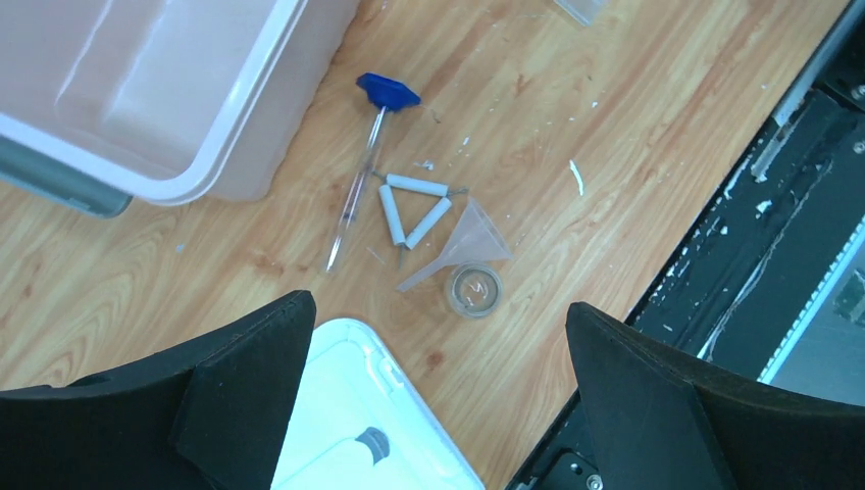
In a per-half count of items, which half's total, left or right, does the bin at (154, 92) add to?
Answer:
left
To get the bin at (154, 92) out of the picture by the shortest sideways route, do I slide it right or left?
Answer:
left
